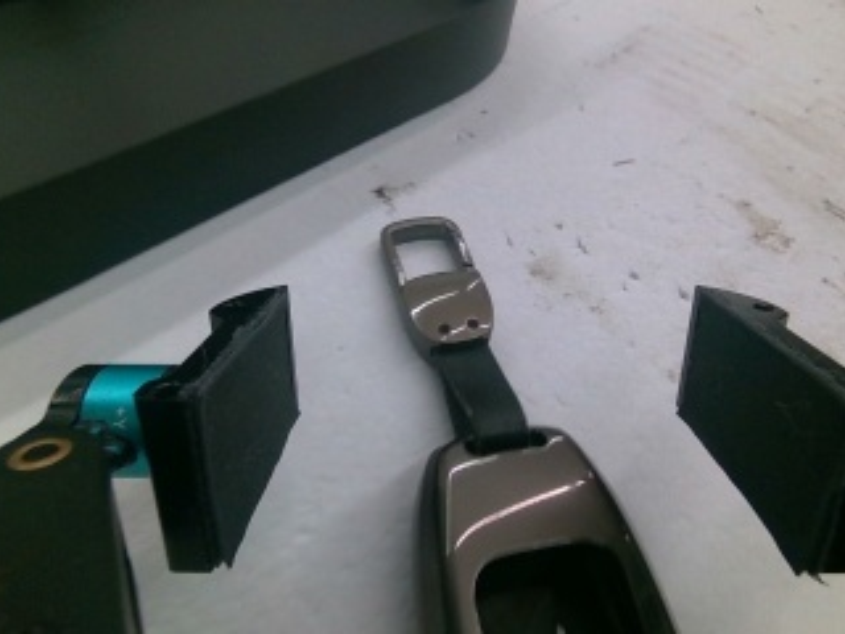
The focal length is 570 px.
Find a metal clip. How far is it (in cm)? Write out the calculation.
Position in the image: (447, 302)
Opposite edges: (400, 295), (473, 270)
Apparent size = sqrt((473 - 400)^2 + (295 - 270)^2) = 77 px
True size ≈ 2.0 cm
Depth = focal length * true size / apparent size = 570 * 2.0 / 77 = 14.8 cm
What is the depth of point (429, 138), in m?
0.184
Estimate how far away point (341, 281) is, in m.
0.146
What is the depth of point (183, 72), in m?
0.189
